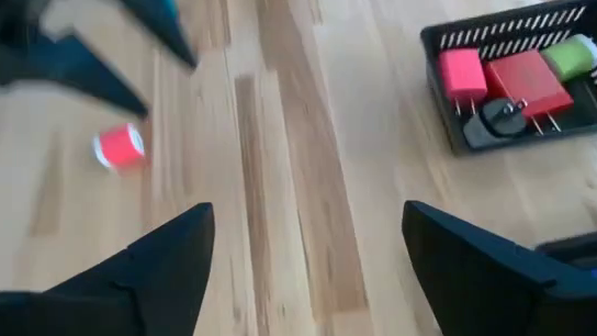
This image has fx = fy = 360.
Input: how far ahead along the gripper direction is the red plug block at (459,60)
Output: Ignoring sideways offset, the red plug block at (459,60) is ahead of the fingertips along the tool axis by 8 inches.
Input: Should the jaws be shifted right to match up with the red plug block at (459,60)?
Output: Yes.
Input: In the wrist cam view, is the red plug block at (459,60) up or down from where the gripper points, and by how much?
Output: In the gripper's frame, the red plug block at (459,60) sits relative to its pointing line, up or down, at 1 inch up.
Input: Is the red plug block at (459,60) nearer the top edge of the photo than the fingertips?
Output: Yes.
